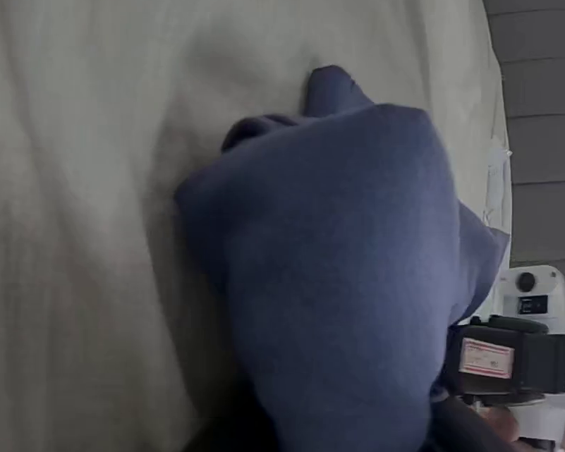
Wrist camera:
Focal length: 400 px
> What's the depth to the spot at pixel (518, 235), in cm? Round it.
74
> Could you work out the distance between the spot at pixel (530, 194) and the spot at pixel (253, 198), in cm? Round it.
85
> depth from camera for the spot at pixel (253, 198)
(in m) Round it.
0.07
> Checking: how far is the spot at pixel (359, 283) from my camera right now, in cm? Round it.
6
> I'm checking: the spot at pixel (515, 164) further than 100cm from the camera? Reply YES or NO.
NO.
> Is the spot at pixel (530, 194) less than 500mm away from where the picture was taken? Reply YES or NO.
NO.
